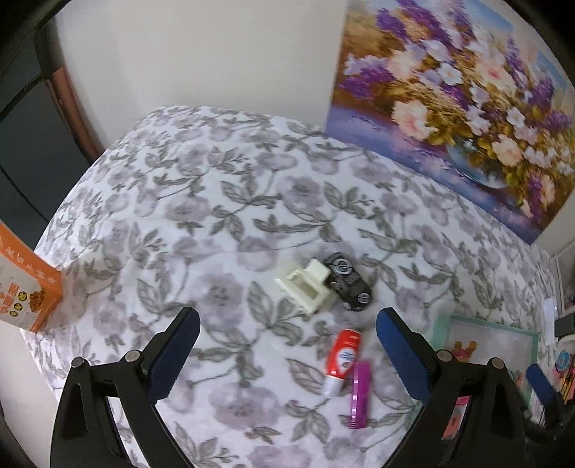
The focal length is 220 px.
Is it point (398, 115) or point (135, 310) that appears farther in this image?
point (398, 115)

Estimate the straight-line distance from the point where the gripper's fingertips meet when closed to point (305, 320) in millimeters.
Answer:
116

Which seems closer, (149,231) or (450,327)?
(450,327)

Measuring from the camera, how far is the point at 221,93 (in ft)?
1.361

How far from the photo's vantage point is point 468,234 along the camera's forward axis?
295 millimetres

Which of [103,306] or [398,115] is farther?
[398,115]

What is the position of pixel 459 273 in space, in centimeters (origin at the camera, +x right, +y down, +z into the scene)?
(26.4, 3.9, 26.0)

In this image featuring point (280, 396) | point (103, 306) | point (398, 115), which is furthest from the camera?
point (398, 115)

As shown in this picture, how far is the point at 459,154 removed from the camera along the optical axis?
11.30 inches

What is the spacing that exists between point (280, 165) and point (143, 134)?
0.370 m

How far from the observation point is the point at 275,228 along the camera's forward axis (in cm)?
28.8

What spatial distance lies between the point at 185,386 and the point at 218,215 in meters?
0.224

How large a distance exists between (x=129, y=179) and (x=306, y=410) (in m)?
0.465

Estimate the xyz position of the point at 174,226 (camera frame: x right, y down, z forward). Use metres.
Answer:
(-0.158, -0.030, 0.283)

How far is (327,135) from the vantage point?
387 mm

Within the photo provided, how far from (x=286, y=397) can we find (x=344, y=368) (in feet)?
0.225

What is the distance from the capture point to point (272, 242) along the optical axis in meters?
0.277

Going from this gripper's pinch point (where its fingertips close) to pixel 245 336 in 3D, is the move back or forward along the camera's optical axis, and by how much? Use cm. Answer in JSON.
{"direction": "forward", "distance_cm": 9.4}

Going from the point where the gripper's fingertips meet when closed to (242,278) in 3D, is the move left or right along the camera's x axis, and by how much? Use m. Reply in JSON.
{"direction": "left", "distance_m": 0.052}

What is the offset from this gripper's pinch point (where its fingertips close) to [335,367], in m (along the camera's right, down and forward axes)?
(0.049, 0.086, 0.065)

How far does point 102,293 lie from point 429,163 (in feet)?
1.940

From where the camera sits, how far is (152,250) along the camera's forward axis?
0.264 m

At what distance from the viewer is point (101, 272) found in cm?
24.5

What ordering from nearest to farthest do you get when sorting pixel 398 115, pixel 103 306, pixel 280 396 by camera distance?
1. pixel 280 396
2. pixel 103 306
3. pixel 398 115

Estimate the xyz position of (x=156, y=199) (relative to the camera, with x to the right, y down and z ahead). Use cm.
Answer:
(-21.1, -7.7, 30.7)

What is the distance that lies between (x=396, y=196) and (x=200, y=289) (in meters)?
0.322

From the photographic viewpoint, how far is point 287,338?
0.225 m
